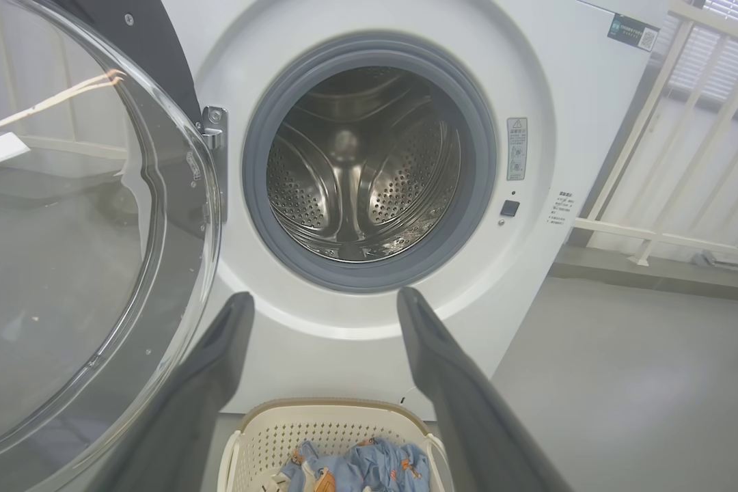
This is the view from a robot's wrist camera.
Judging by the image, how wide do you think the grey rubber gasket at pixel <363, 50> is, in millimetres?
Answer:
325 millimetres
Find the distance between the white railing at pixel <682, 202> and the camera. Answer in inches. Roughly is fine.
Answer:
56 inches
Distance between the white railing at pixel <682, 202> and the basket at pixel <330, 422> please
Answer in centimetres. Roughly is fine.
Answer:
185 centimetres
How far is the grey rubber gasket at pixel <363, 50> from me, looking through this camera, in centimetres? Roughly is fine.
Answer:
37 centimetres
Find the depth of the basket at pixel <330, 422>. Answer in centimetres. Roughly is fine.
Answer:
54 centimetres
